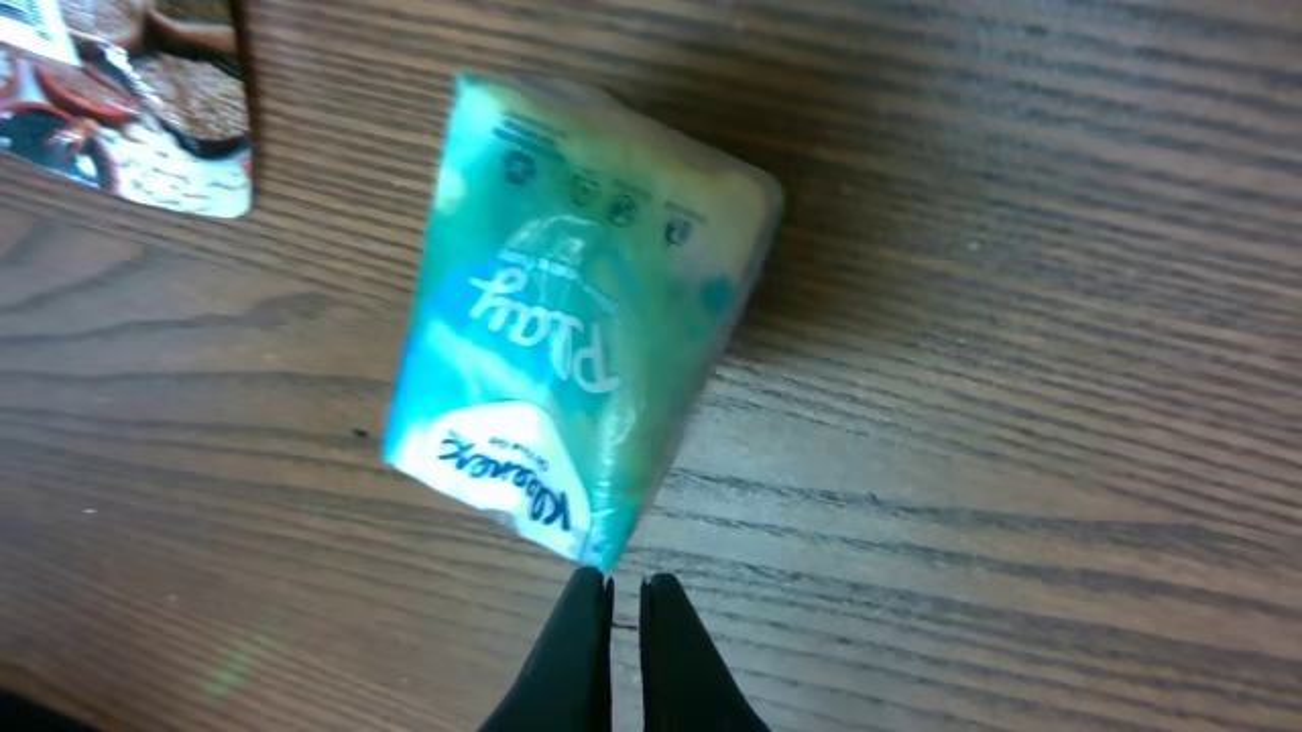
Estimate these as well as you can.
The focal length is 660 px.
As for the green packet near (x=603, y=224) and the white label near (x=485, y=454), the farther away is the white label.
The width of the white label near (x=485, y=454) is 0.030 m.
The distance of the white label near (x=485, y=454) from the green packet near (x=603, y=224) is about 0.046 m.
